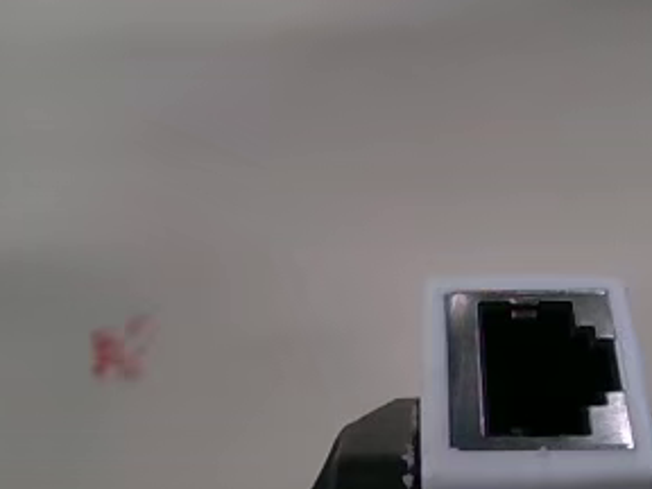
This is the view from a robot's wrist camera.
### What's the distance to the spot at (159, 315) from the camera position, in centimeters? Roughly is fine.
14 cm

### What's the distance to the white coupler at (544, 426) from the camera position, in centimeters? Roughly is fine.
7 cm

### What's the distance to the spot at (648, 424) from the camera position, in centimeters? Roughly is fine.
7 cm

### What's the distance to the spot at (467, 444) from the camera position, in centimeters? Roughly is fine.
7 cm

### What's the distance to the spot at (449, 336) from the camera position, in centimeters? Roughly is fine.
8 cm

